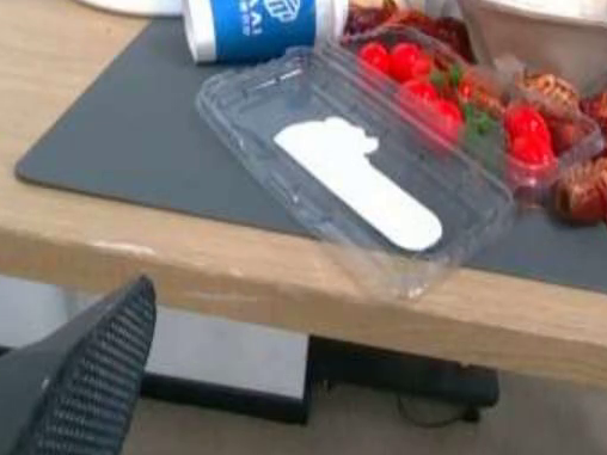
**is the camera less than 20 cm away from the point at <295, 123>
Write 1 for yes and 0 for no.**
0

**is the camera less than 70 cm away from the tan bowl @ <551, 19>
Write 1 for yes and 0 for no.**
1

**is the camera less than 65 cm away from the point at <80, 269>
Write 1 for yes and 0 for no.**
1

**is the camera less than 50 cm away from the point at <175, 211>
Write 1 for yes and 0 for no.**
1

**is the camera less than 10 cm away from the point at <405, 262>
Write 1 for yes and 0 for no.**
0

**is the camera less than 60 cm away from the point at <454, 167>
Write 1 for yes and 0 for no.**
1

